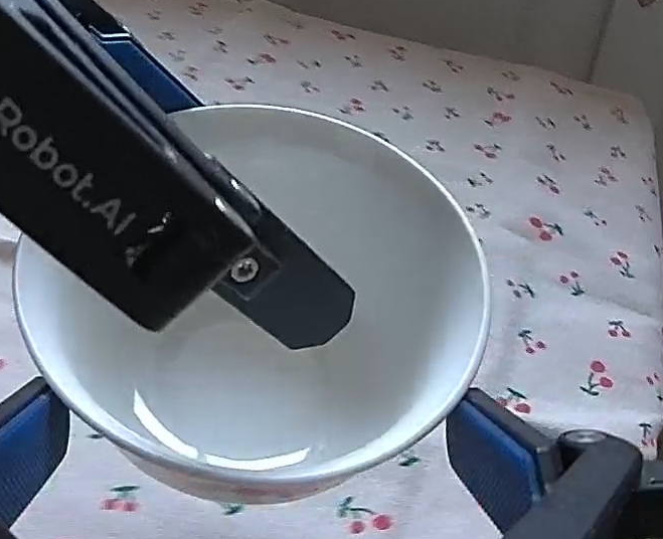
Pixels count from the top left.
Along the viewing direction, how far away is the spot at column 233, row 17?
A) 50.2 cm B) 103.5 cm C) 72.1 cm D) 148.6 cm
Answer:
A)
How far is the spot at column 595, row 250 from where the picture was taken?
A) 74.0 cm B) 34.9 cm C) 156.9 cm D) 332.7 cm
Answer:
B)
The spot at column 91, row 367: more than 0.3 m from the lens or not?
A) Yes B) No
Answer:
B)
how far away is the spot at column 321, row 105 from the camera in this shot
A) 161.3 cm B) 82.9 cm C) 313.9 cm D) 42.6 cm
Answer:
D)
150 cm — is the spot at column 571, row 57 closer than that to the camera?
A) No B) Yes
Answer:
B)
